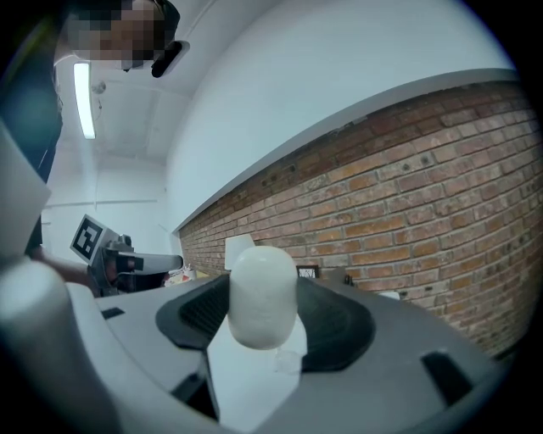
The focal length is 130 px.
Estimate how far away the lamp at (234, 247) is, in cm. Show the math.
Real span ≈ 18.3 cm
Opposite edges: (224, 258), (248, 234)
Apparent span = √((248 − 224)² + (258 − 234)²) = 34 px
Depth = focal length × real span / apparent span = 130 × 18.3 / 34 = 70.0 cm
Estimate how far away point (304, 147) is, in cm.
55.2
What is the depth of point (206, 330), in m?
0.058
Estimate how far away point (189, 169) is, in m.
1.112
